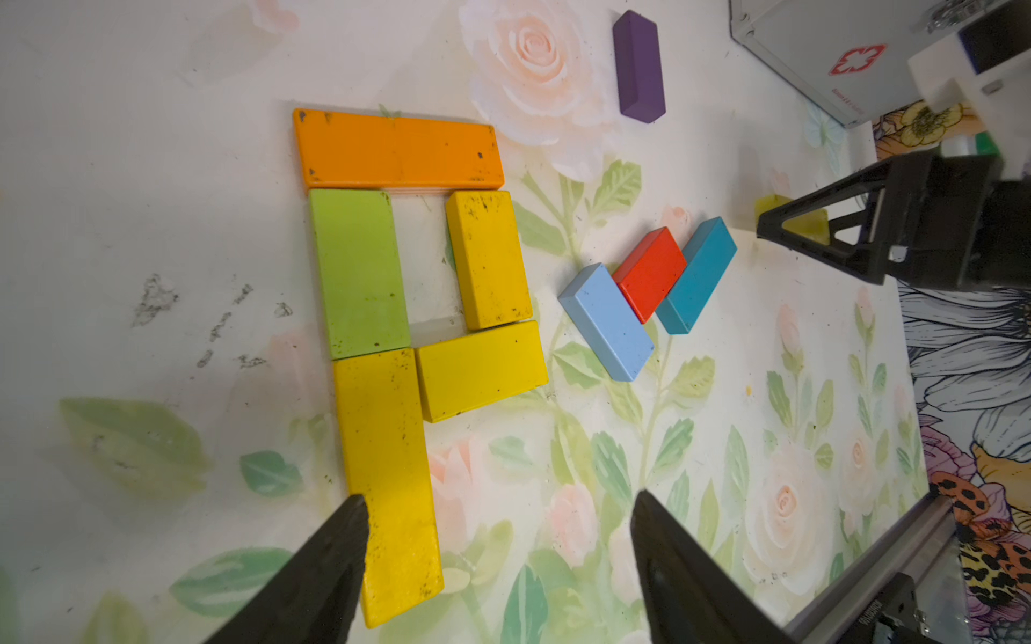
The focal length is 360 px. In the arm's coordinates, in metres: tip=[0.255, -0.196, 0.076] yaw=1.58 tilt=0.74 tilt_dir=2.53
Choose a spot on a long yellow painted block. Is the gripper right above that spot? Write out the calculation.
Long yellow painted block: pixel (388, 479)
Where the gripper would land: (427, 452)
Offset right in the picture ≈ -0.020 m
Offset up in the picture ≈ -0.004 m
Picture right, in the arm's axes = (cos(yaw), sin(yaw)) = (cos(1.58), sin(1.58)) = (-0.009, 1.000)
Picture up, in the arm's axes = (-sin(yaw), cos(yaw)) = (-1.000, -0.009)
Move = offset right · picture right + offset up · picture up = -0.020 · (-0.009, 1.000) + (-0.004) · (-1.000, -0.009) = (0.004, -0.020) m
New position = tip + move = (0.255, -0.196) + (0.004, -0.020) = (0.259, -0.216) m
Length of the move = √(0.004² + (-0.020)²) = 0.02040 m
Lined up (within 0.02 m)? 0.02040 ≥ 0.02, so no
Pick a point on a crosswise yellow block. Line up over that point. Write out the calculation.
Crosswise yellow block: pixel (482, 371)
Where the gripper would land: (427, 452)
Offset right in the picture ≈ 0.019 m
Offset up in the picture ≈ 0.033 m
Picture right, in the arm's axes = (cos(yaw), sin(yaw)) = (cos(1.58), sin(1.58)) = (-0.009, 1.000)
Picture up, in the arm's axes = (-sin(yaw), cos(yaw)) = (-1.000, -0.009)
Move = offset right · picture right + offset up · picture up = 0.019 · (-0.009, 1.000) + 0.033 · (-1.000, -0.009) = (-0.033, 0.019) m
New position = tip + move = (0.255, -0.196) + (-0.033, 0.019) = (0.222, -0.177) m
Length of the move = √((-0.033)² + 0.019²) = 0.038 m
Lined up to begin with (within 0.02 m)? 0.038 ≥ 0.02, so no
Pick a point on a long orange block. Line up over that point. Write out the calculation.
Long orange block: pixel (399, 149)
Where the gripper would land: (427, 452)
Offset right in the picture ≈ -0.018 m
Offset up in the picture ≈ 0.120 m
Picture right, in the arm's axes = (cos(yaw), sin(yaw)) = (cos(1.58), sin(1.58)) = (-0.009, 1.000)
Picture up, in the arm's axes = (-sin(yaw), cos(yaw)) = (-1.000, -0.009)
Move = offset right · picture right + offset up · picture up = -0.018 · (-0.009, 1.000) + 0.120 · (-1.000, -0.009) = (-0.120, -0.019) m
New position = tip + move = (0.255, -0.196) + (-0.120, -0.019) = (0.135, -0.215) m
Length of the move = √((-0.120)² + (-0.019)²) = 0.121 m
Lined up to begin with (within 0.02 m)? 0.121 ≥ 0.02, so no
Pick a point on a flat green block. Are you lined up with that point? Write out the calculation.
Flat green block: pixel (360, 272)
Where the gripper would land: (427, 452)
Offset right in the picture ≈ -0.032 m
Offset up in the picture ≈ 0.068 m
Picture right, in the arm's axes = (cos(yaw), sin(yaw)) = (cos(1.58), sin(1.58)) = (-0.009, 1.000)
Picture up, in the arm's axes = (-sin(yaw), cos(yaw)) = (-1.000, -0.009)
Move = offset right · picture right + offset up · picture up = -0.032 · (-0.009, 1.000) + 0.068 · (-1.000, -0.009) = (-0.068, -0.033) m
New position = tip + move = (0.255, -0.196) + (-0.068, -0.033) = (0.187, -0.229) m
Length of the move = √((-0.068)² + (-0.033)²) = 0.076 m
Lined up (within 0.02 m)? 0.076 ≥ 0.02, so no
